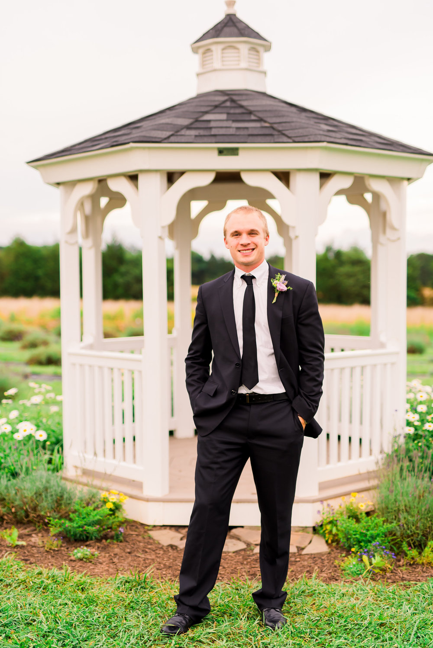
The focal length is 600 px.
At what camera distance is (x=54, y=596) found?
11.6 feet

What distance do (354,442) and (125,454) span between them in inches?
77.7

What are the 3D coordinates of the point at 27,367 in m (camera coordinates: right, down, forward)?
(-4.92, 1.14, 15.63)

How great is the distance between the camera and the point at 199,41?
18.9ft

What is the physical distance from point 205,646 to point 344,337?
435cm

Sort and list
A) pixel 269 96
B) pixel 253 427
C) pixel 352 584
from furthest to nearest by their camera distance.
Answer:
pixel 269 96 → pixel 352 584 → pixel 253 427

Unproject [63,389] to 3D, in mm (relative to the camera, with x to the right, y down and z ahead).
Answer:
(-1368, 584, 5398)

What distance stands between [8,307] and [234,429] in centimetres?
1933

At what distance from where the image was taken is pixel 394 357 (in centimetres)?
534

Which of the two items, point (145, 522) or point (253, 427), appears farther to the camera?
point (145, 522)

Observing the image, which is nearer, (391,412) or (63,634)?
(63,634)

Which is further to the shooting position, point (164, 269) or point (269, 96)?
point (269, 96)

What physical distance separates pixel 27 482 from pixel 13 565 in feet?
2.79

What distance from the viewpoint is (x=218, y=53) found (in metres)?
5.66

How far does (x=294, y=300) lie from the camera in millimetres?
3158

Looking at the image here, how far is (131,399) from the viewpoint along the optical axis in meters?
5.01

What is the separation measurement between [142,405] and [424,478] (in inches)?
91.2

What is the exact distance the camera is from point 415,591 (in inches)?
146

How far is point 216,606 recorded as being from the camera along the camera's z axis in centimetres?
346

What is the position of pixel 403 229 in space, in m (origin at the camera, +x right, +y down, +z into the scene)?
(1.65, -0.83, 5.31)

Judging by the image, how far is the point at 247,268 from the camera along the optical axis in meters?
3.20

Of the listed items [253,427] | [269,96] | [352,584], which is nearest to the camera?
[253,427]

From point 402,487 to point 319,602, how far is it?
134cm
